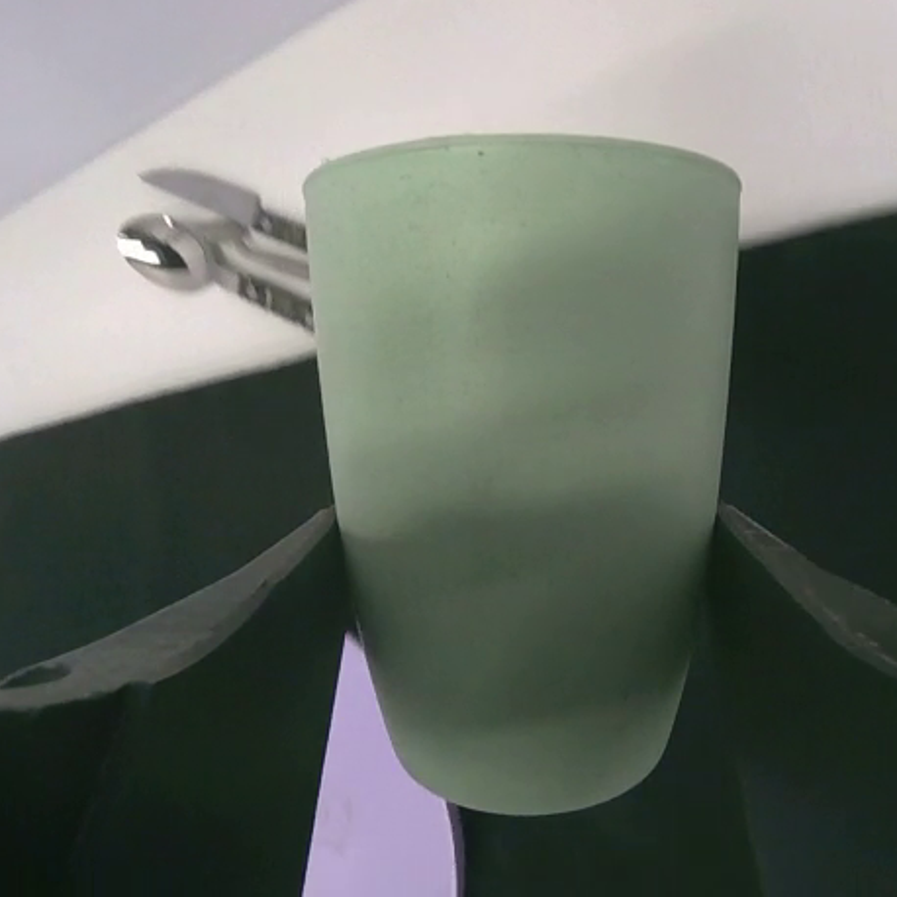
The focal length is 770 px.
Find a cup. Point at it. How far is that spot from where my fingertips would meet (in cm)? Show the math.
Where the fingertips would meet: at (528, 527), depth ≈ 14.9 cm
Cup: at (523, 447), depth ≈ 10.5 cm
Ahead = object depth - fingertip depth = 10.5 - 14.9 = -4.4 cm
Right of the fingertips ≈ 0.0 cm
Down from the fingertips ≈ -1.6 cm
Total distance = √(ahead² + right² + down²) = √((-4.4)² + 0.0² + (-1.6)²) = 4.7 cm
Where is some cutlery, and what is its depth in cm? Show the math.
Pixel: (220, 241)
Edges: (214, 284), (243, 189)
Apparent span = √((243 - 214)² + (284 - 189)²) = 99 px
Actual span ≈ 5.6 cm
Distance = focal length · actual span / apparent span = 770 · 5.6 / 99 = 43.6 cm
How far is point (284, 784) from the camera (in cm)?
10.6
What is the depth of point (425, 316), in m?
0.10
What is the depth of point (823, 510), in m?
0.26
